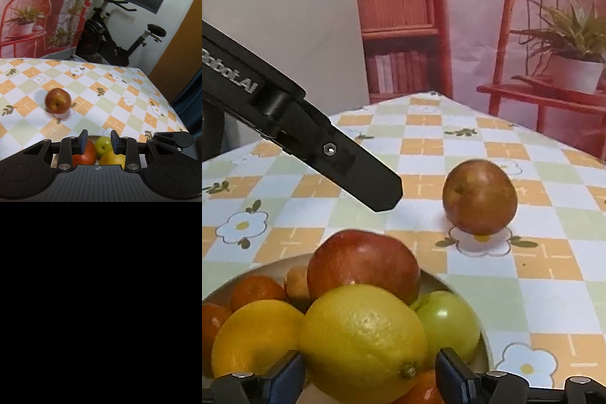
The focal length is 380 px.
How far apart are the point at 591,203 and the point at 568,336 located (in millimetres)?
193

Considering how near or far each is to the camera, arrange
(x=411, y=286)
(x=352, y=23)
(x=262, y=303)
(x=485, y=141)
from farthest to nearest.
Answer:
(x=352, y=23)
(x=485, y=141)
(x=411, y=286)
(x=262, y=303)

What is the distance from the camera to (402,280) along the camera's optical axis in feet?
0.70

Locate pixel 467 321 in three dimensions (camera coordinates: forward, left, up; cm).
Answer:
(19.0, -3.4, -6.1)

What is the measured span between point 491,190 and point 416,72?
0.69 metres

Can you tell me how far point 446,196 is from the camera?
33.0cm

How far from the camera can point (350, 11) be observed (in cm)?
114.3

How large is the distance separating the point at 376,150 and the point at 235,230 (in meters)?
0.21

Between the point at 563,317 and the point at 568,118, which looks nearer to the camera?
the point at 563,317

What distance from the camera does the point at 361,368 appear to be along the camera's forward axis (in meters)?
0.13

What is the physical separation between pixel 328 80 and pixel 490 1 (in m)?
0.66

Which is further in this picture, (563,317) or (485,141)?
(485,141)

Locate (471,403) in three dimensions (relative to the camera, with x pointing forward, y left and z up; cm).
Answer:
(9.4, -2.0, -5.4)

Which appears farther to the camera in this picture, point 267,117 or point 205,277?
point 205,277

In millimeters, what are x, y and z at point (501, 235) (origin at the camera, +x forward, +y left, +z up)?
(330, -86, -28)

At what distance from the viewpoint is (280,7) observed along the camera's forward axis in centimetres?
114.5

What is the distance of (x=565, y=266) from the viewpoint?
292 millimetres

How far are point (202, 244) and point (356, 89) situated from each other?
3.390 feet

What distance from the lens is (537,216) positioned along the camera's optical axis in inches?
14.00

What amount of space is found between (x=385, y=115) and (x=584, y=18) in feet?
1.92

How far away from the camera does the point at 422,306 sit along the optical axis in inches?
7.97

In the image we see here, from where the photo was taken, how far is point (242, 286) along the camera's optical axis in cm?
22.5

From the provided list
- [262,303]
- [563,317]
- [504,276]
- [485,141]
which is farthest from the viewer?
[485,141]
